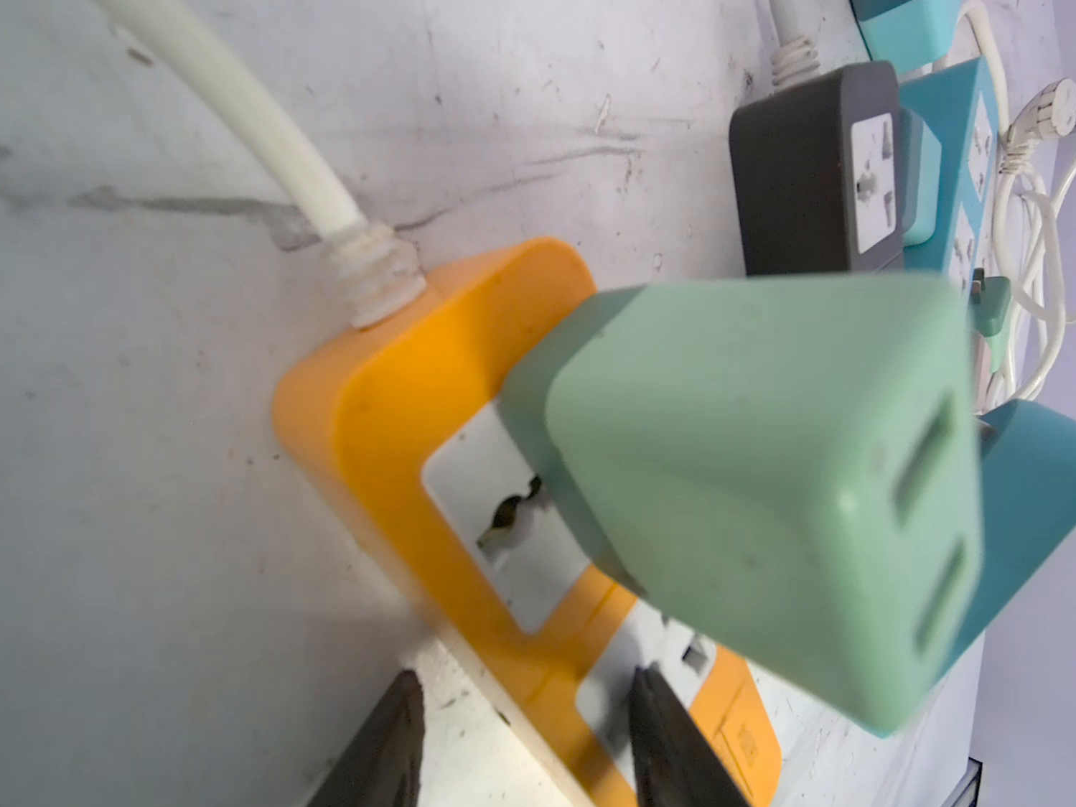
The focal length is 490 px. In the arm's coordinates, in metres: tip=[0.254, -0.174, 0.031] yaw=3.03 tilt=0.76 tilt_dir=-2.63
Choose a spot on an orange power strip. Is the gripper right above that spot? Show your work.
Orange power strip: at (392, 417)
Where the gripper would land: (529, 704)
Offset right in the picture ≈ -0.031 m
Offset up in the picture ≈ 0.053 m
Picture right, in the arm's axes = (cos(yaw), sin(yaw)) = (cos(3.03), sin(3.03)) = (-0.994, 0.111)
Picture up, in the arm's axes = (-sin(yaw), cos(yaw)) = (-0.111, -0.994)
Move = offset right · picture right + offset up · picture up = -0.031 · (-0.994, 0.111) + 0.053 · (-0.111, -0.994) = (0.025, -0.056) m
Goal = tip + move = (0.254, -0.174) + (0.025, -0.056) = (0.279, -0.230) m
Length of the move = √(0.025² + (-0.056)²) = 0.061 m
Lined up (within 0.02 m)? 0.061 ≥ 0.02, so no
